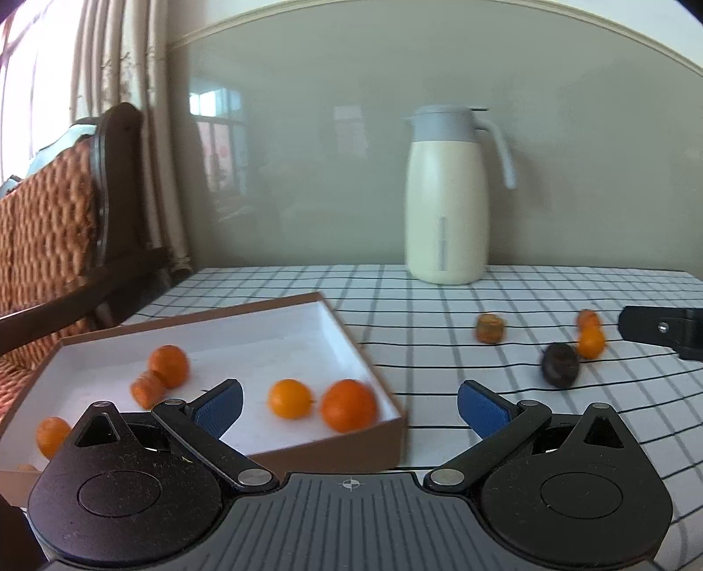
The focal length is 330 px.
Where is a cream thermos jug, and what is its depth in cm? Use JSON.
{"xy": [445, 187], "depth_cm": 42.8}
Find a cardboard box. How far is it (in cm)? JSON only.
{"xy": [262, 344], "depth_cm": 34.5}
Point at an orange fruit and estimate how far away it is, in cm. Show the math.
Location: (347, 405)
Edges: (320, 411), (375, 399)
Span in pixels = sqrt((375 - 320)**2 + (411 - 399)**2) = 56 px
Real span ~ 3.8 cm
Distance = focal length * real span / span in pixels = 330 * 3.8 / 56 = 22.4 cm
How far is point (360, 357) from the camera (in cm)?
24.9
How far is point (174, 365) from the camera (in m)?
0.268
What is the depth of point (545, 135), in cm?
47.5
